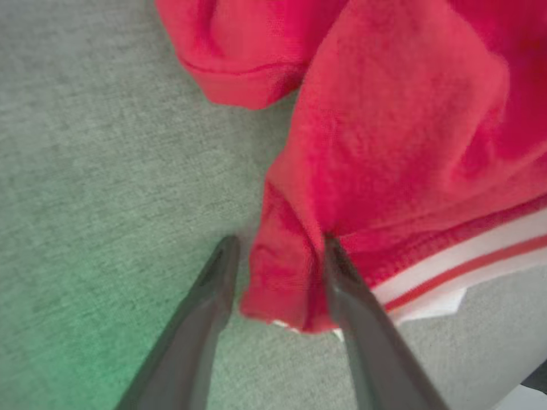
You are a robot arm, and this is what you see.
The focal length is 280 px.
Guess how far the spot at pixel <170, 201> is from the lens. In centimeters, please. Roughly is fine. around 8 cm
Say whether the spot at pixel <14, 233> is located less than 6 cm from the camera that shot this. no
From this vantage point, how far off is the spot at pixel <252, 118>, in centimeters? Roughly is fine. around 9 cm
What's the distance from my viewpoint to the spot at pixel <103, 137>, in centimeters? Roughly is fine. around 7 cm
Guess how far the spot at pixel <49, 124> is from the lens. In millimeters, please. around 71 mm
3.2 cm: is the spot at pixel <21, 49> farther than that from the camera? yes
